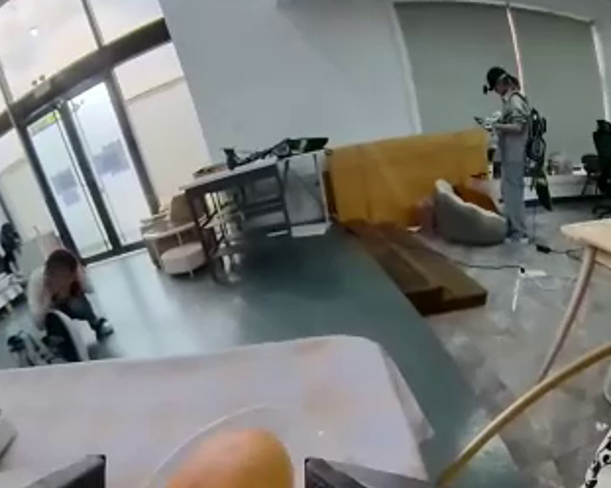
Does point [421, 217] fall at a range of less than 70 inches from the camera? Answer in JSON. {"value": false}
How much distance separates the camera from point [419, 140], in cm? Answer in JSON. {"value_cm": 326.6}
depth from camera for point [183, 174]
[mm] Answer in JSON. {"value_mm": 3388}
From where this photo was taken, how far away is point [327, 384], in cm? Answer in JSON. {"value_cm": 22.9}
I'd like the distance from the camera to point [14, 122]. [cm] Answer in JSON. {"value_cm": 272.4}
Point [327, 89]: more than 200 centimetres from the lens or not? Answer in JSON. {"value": true}
